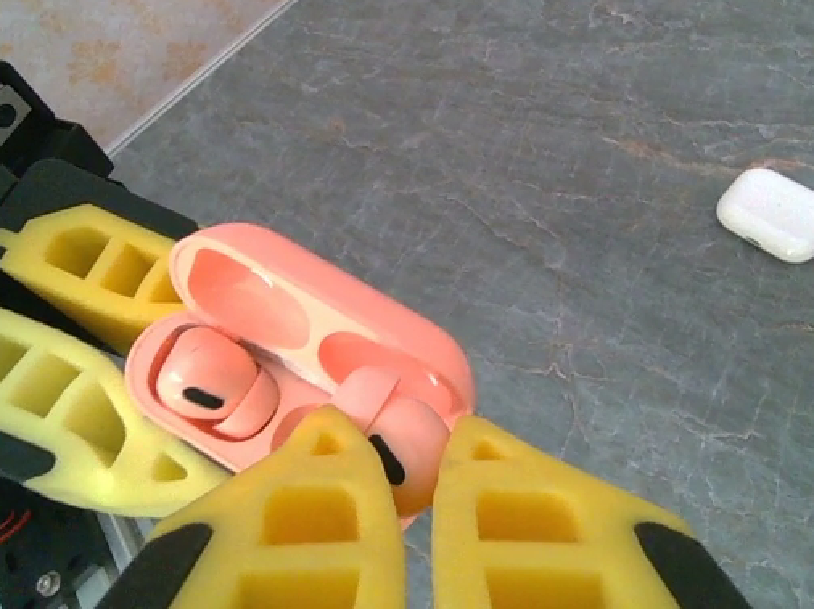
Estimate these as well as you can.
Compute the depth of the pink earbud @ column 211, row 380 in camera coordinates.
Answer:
4 inches
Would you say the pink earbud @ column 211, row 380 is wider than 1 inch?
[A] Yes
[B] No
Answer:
[B] No
